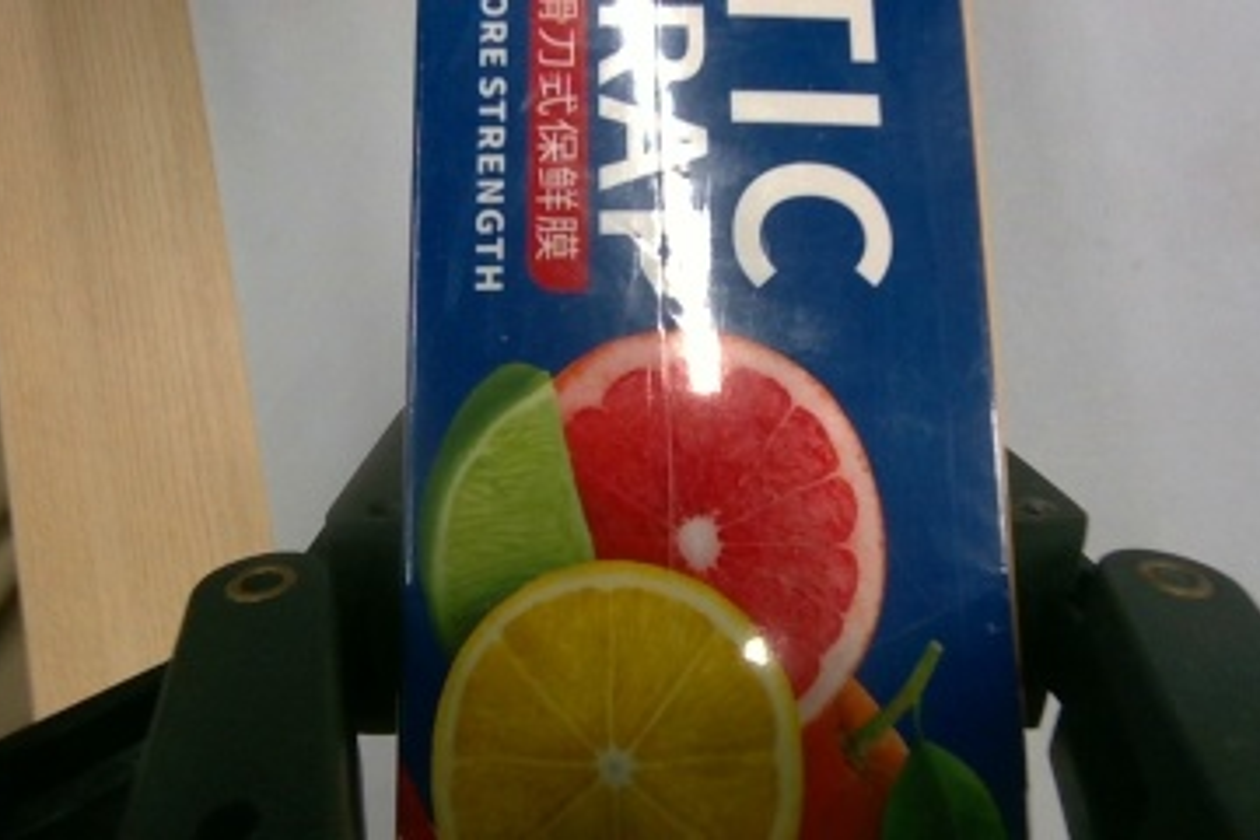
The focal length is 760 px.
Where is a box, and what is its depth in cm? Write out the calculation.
Location: (708, 663)
Endpoints: (411, 418), (995, 418)
Span in the image = 995 - 411 = 584 px
Actual span ≈ 5.5 cm
Depth = focal length * actual span / span in the image = 760 * 5.5 / 584 = 7.2 cm
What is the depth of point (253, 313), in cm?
16.4
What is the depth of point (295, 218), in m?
0.167
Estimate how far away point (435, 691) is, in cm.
6.8
